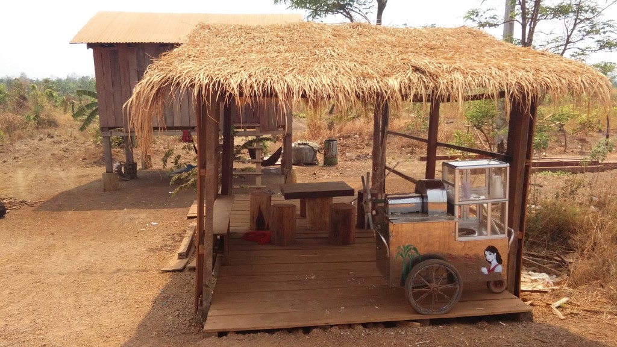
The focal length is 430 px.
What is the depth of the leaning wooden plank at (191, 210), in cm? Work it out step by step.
Edge pixels: (193, 201), (193, 218)
Actual size ≈ 33.8 cm
Size in the image = 218 - 201 = 17 px
Distance = focal length * actual size / size in the image = 430 * 33.8 / 17 = 854.9 cm
